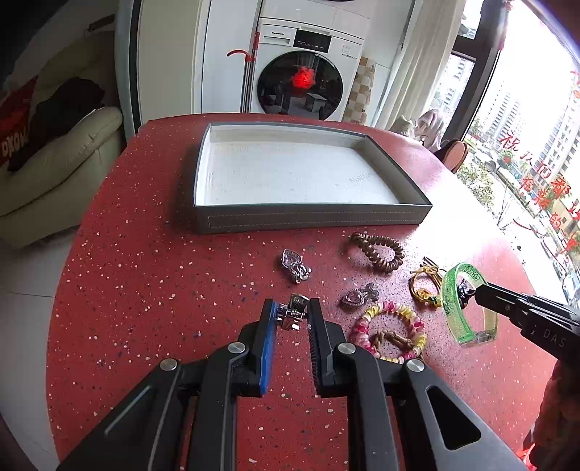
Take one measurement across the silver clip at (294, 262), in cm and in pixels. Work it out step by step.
True size ≈ 3.4 cm
Endpoints: (284, 249), (306, 279)
Size in pixels = √((306 − 284)² + (279 − 249)²) = 37 px
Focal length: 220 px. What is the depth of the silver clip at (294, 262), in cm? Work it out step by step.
Depth = focal length × true size ÷ size in pixels = 220 × 3.4 ÷ 37 = 20.2 cm
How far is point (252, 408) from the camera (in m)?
0.12
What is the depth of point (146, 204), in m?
0.22
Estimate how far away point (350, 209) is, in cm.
22.4
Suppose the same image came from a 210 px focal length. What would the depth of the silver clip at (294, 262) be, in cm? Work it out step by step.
Depth = focal length × true size ÷ size in pixels = 210 × 3.4 ÷ 37 = 19.3 cm
